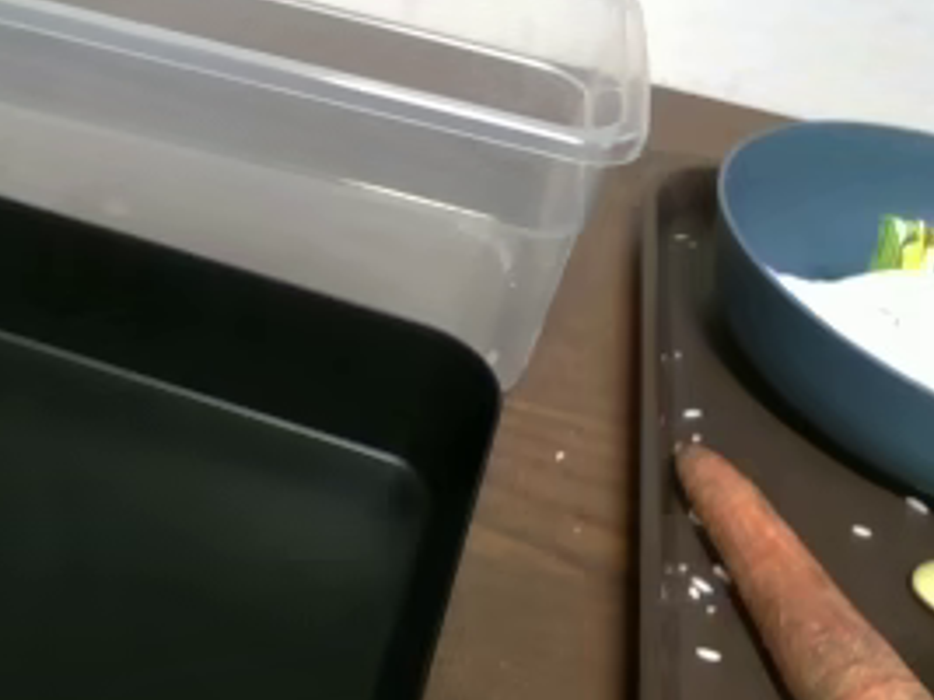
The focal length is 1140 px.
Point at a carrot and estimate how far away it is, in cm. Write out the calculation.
Location: (855, 687)
Edges: (770, 656), (851, 606)
Size in pixels = sqrt((851 - 770)^2 + (656 - 606)^2) = 95 px
Real size: about 2.3 cm
Distance = focal length * real size / size in pixels = 1140 * 2.3 / 95 = 27.6 cm
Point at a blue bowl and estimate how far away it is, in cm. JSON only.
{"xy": [816, 180], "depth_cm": 44.1}
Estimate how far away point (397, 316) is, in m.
0.306
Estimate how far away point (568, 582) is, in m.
0.302
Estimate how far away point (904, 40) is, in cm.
55.3
